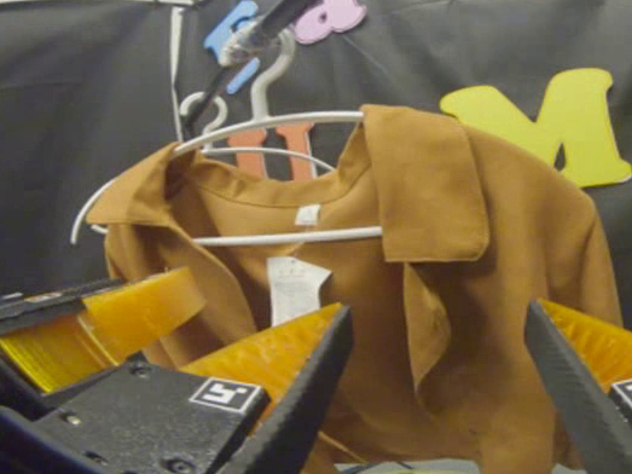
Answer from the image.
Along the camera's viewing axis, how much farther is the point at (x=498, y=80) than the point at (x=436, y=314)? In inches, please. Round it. 25 inches.
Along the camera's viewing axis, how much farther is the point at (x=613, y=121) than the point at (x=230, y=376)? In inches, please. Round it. 24 inches.
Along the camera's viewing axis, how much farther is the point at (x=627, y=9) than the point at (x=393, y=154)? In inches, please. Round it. 14 inches.
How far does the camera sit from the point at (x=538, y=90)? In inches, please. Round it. 32 inches.
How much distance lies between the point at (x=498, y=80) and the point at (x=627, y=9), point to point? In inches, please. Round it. 17 inches.
